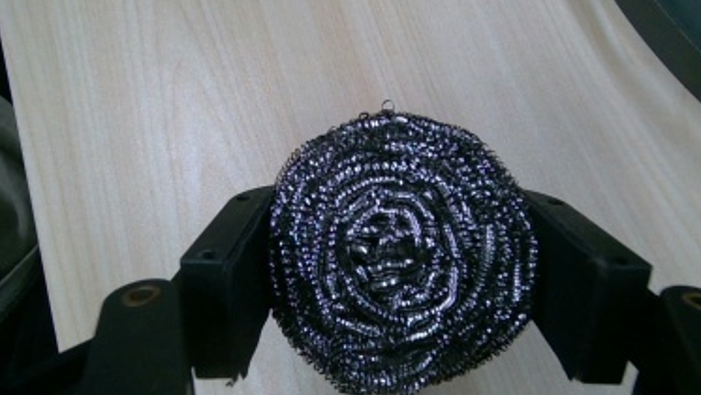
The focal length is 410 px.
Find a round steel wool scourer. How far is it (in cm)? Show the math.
Position in the image: (405, 249)
Opposite edges: (272, 248), (536, 260)
Size in the image = √((536 - 272)² + (260 - 248)²) = 264 px
Physical size ≈ 5.3 cm
Depth = focal length · physical size / size in the image = 410 · 5.3 / 264 = 8.2 cm
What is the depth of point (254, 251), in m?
0.079
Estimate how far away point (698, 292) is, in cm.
6.5
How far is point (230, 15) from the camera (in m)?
0.164
